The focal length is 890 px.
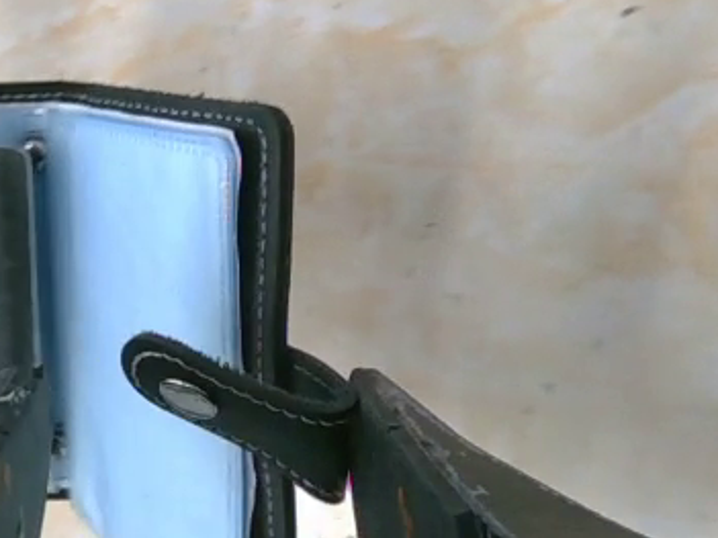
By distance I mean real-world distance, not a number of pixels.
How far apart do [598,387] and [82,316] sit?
0.140 metres

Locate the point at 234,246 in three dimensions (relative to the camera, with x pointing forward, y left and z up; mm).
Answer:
(147, 21, 4)

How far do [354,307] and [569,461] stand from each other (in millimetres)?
81

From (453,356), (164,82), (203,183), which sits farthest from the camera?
(164,82)

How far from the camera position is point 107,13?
0.376m

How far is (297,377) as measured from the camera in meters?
0.154

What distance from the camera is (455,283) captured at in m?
0.274

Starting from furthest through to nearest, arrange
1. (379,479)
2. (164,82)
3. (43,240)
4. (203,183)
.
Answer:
(164,82) → (43,240) → (203,183) → (379,479)

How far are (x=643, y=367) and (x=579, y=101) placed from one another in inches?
2.95

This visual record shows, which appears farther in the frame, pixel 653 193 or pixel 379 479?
pixel 653 193

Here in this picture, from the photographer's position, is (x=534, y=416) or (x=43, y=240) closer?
(x=43, y=240)

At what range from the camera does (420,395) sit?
275 millimetres

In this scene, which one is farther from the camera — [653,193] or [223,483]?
[653,193]

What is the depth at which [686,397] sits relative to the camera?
0.236m

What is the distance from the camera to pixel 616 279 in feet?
0.816

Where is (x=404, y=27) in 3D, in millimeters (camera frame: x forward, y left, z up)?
(293, -14, 78)

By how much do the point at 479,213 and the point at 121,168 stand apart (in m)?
0.136

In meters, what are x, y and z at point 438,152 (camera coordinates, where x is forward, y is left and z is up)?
(0.281, -0.024, 0.036)

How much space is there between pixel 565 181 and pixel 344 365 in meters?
0.089

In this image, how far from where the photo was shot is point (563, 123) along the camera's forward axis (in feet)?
0.856

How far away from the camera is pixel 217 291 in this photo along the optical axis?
0.151m

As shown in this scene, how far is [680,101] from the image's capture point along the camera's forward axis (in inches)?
9.64

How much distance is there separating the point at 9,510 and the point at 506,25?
8.34 inches
